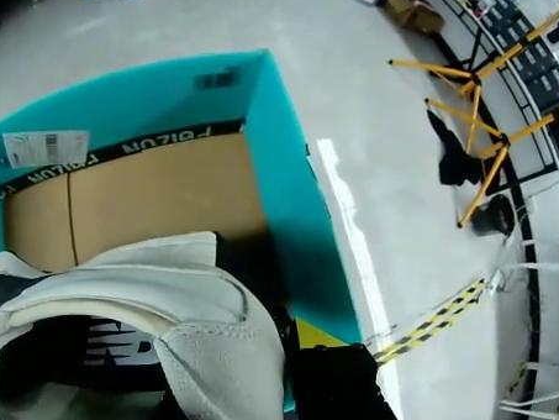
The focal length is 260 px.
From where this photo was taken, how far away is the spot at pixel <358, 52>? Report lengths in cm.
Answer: 160.2 centimeters
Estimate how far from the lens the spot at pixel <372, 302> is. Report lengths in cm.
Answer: 116.1 centimeters
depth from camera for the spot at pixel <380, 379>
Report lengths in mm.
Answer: 1058 millimeters
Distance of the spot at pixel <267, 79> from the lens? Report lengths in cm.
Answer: 21.6 centimeters
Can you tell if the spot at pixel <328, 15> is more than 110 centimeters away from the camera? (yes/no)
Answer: yes
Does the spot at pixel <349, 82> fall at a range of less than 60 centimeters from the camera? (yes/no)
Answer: no
